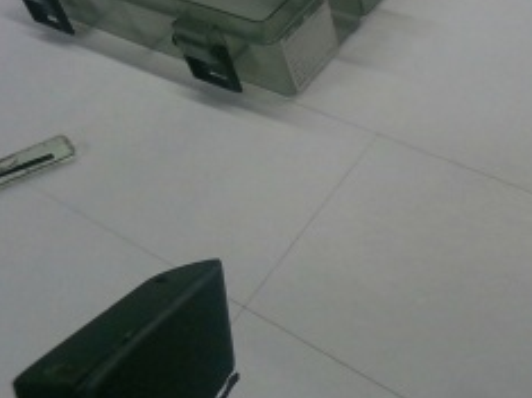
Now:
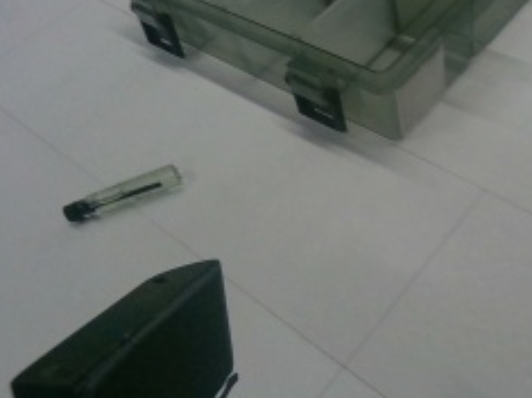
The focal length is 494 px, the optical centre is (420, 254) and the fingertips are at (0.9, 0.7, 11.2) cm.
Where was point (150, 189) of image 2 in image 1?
[41, 161]
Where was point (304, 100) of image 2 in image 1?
[196, 62]
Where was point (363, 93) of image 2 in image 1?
[254, 51]
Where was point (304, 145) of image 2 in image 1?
[202, 109]
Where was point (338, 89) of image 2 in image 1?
[226, 45]
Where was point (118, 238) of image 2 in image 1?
[9, 212]
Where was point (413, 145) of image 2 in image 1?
[308, 100]
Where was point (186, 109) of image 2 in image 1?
[79, 84]
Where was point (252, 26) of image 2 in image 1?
out of view
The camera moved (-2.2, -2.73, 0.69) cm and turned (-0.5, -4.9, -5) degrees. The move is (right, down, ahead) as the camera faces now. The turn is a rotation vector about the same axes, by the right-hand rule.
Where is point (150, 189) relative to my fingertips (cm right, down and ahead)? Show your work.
Same point in image 1: (41, 161)
Lens distortion: small
With the camera's turn undone = (41, 161) rotated by (0.5, 4.9, 5) degrees = (112, 133)
Parallax in y = 133 - 189 = -56 px
Pixels from centre = 133 - 254 = -121 px
Depth = (focal length × move down - pixels from centre × move ahead) / parallax = (494 × (-2.73) - (-121) × 0.69) / (-56) = (-1348.62 - (-83.49)) / (-56) = -1265.13 / (-56) = 22.6 cm
Right of the camera = (x - centre x) × depth / focal length = (150 - 420) × 22.6 / 494 = -12.4 cm
Down from the camera = (y - centre y) × depth / focal length = (189 - 254) × 22.6 / 494 = -3.0 cm
From the fingertips = (right, down, depth) - fingertips = (-12.4, -3.0, 22.6) - (0.9, 0.7, 11.2) = (-13.3, -3.7, 11.4) cm
Would closing now pinch that exact spot? no
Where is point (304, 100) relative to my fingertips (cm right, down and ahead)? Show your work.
Same point in image 1: (196, 62)
Lens distortion: small
With the camera's turn undone = (196, 62) rotated by (0.5, 4.9, 5) degrees = (261, 47)
Parallax in y = 47 - 100 = -53 px
Pixels from centre = 47 - 254 = -207 px
Depth = (focal length × move down - pixels from centre × move ahead) / parallax = (494 × (-2.73) - (-207) × 0.69) / (-53) = (-1348.62 - (-142.83)) / (-53) = -1205.79 / (-53) = 22.8 cm
Right of the camera = (x - centre x) × depth / focal length = (304 - 420) × 22.8 / 494 = -5.4 cm
Down from the camera = (y - centre y) × depth / focal length = (100 - 254) × 22.8 / 494 = -7.1 cm
From the fingertips = (right, down, depth) - fingertips = (-5.4, -7.1, 22.8) - (0.9, 0.7, 11.2) = (-6.3, -7.8, 11.6) cm
Would closing now pinch that exact spot? no
